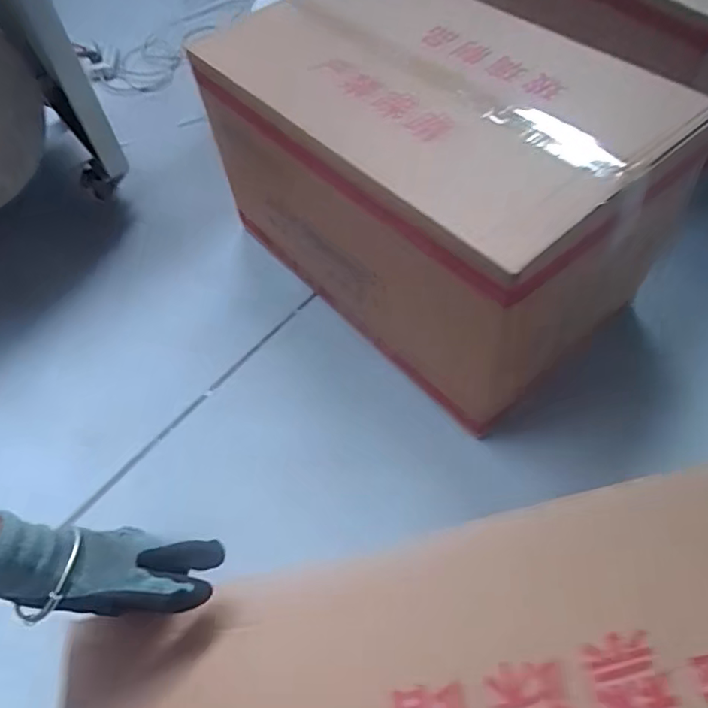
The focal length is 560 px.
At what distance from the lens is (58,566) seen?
1.207 feet

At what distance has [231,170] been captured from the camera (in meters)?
1.051

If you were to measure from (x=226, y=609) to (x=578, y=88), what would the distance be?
800 mm

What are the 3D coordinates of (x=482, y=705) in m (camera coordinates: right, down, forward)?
(0.090, 0.243, 0.398)

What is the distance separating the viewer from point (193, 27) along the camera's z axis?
79.62 inches

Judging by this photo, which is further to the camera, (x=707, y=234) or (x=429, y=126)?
(x=707, y=234)

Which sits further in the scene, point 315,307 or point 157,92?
point 157,92

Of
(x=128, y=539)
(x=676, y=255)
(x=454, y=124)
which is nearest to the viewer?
(x=128, y=539)

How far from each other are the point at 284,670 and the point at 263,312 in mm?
900

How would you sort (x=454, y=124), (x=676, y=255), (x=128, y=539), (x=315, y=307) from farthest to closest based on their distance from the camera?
1. (x=676, y=255)
2. (x=315, y=307)
3. (x=454, y=124)
4. (x=128, y=539)

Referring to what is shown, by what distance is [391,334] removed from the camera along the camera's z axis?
38.03 inches

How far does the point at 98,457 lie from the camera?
4.327 ft

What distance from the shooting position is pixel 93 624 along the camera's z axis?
45.3 cm

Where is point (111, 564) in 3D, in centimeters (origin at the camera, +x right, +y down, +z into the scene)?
(-16.3, 14.2, 38.6)

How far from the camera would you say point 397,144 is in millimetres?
838

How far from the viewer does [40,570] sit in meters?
0.356

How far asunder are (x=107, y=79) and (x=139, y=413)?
1102 millimetres

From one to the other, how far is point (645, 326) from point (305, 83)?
3.013 feet

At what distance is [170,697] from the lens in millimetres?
425

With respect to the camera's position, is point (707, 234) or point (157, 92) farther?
point (157, 92)

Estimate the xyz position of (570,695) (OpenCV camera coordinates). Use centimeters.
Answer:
(15.0, 23.7, 39.8)

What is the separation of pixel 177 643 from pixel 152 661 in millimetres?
21

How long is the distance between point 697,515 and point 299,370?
2.577 feet
